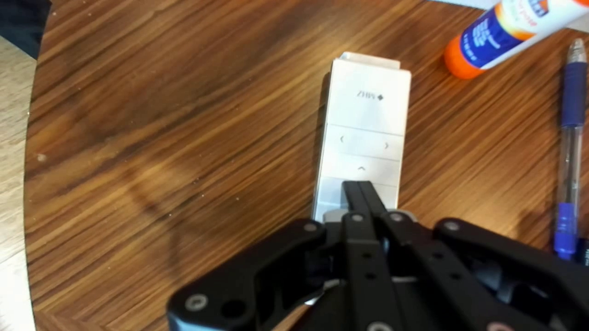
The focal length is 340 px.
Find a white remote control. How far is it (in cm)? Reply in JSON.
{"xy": [368, 110], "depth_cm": 18.2}
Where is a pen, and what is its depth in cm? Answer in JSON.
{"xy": [570, 151], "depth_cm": 20.5}
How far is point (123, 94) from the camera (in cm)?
18.0
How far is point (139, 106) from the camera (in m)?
0.181
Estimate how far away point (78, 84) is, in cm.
17.8
